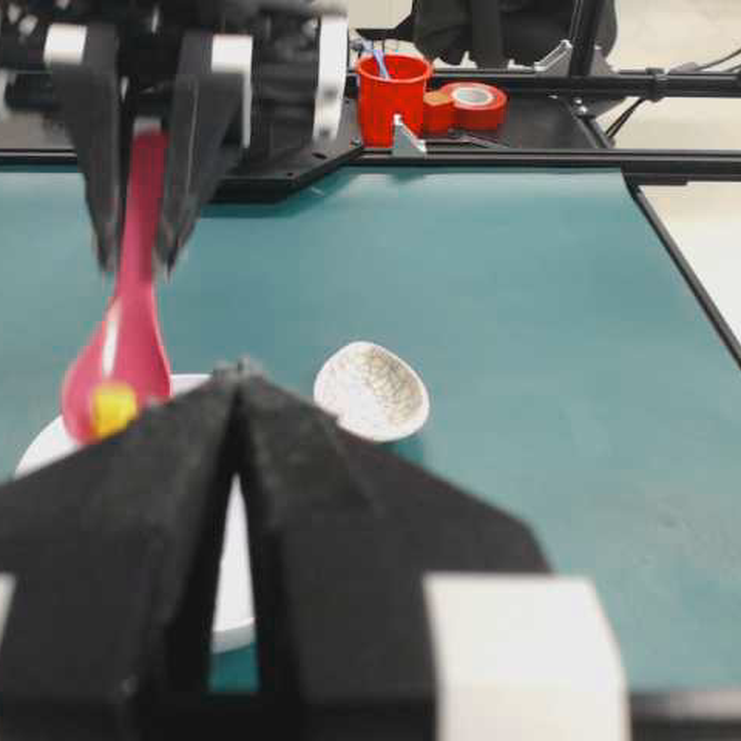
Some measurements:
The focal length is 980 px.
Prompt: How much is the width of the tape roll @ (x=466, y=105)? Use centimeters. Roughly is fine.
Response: 5 centimeters

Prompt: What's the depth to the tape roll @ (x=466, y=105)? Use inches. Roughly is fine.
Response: 33 inches

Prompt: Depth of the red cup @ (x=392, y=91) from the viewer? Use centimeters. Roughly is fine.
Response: 79 centimeters

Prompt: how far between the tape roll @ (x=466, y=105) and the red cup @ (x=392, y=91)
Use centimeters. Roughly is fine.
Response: 8 centimeters

